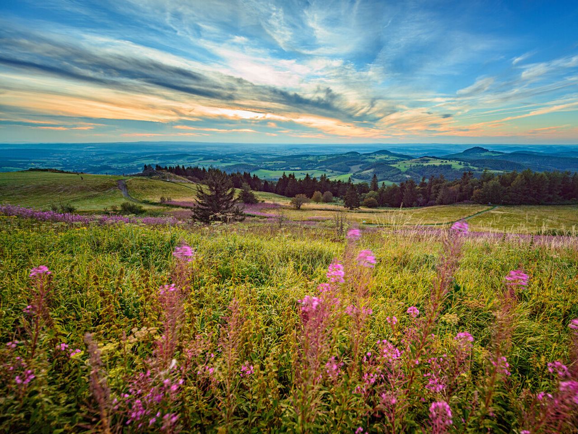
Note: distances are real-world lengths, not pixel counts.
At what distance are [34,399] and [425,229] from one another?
1172 cm

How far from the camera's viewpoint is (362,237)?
34.0 ft

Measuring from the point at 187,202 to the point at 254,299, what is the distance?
4561 cm

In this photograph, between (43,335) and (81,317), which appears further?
(81,317)

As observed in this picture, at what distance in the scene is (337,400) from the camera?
195 centimetres

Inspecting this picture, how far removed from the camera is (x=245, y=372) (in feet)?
8.40

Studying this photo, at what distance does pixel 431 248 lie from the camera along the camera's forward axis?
782 cm

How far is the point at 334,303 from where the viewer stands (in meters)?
2.52

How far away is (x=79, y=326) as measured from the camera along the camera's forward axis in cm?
312

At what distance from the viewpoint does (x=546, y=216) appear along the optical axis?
55.6m

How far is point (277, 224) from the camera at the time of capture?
13.4m

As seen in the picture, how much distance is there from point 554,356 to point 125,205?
1624 inches

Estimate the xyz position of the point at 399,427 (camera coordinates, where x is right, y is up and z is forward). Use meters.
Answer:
(0.97, -1.84, 2.09)

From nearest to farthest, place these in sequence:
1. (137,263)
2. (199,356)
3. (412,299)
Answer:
(199,356)
(412,299)
(137,263)

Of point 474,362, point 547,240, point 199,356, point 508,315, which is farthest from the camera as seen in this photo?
point 547,240

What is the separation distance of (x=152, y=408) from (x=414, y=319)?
2.95 metres

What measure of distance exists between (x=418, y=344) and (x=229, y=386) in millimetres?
1777

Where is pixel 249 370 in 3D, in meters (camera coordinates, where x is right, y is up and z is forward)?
(-0.43, -1.63, 2.54)

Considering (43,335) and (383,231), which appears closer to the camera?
(43,335)

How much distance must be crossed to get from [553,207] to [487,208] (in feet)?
68.5

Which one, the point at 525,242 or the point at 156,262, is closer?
the point at 156,262

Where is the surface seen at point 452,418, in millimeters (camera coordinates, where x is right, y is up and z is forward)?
(1322, -1624, 1929)

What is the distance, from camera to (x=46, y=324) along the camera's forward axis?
105 inches
